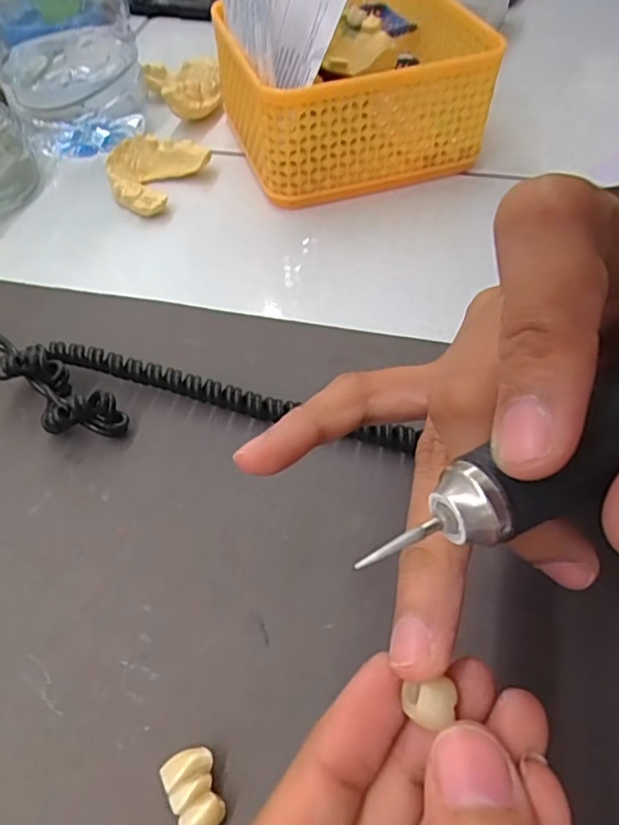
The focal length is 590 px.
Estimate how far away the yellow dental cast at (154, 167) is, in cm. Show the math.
Edge pixels: (106, 163), (208, 163)
Actual size ≈ 5.9 cm
Apparent size = 208 − 106 = 102 px
Distance = focal length × actual size / apparent size = 590 × 5.9 / 102 = 34.1 cm
